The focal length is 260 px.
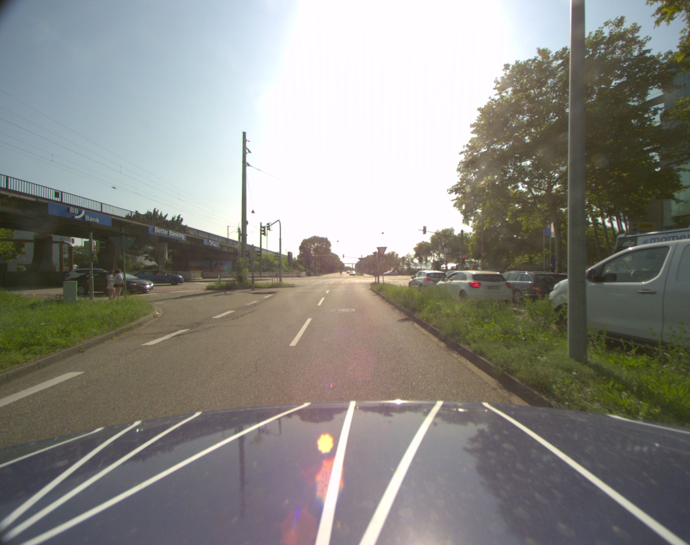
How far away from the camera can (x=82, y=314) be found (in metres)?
8.37

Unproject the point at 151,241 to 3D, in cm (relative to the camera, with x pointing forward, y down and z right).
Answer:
(3570, -415, -2615)

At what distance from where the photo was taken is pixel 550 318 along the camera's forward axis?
15.0 feet

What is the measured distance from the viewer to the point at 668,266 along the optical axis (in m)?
3.55

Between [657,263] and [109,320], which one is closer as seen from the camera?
[657,263]

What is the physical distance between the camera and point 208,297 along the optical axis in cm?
1617

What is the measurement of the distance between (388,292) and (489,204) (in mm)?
13116

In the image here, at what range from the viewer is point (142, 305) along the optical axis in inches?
409

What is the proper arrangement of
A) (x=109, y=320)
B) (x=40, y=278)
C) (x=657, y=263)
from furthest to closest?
(x=40, y=278)
(x=109, y=320)
(x=657, y=263)

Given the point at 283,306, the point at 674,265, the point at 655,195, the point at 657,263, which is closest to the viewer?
the point at 674,265

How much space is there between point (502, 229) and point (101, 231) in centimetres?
5544

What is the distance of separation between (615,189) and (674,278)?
20517mm

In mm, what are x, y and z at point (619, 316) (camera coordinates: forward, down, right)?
(4060, 724, 4501)

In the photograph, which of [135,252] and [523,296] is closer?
[523,296]

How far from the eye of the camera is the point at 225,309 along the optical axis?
1126cm

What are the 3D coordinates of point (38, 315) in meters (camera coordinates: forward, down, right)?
(7.99, 1.29, -9.12)

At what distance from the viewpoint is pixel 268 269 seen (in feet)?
193

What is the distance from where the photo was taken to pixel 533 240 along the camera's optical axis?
45.2 metres

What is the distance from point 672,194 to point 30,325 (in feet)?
82.5

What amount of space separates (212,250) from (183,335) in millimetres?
50023

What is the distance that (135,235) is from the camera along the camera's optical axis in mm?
28845

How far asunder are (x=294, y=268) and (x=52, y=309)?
59472 mm

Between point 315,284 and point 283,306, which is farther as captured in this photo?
point 315,284
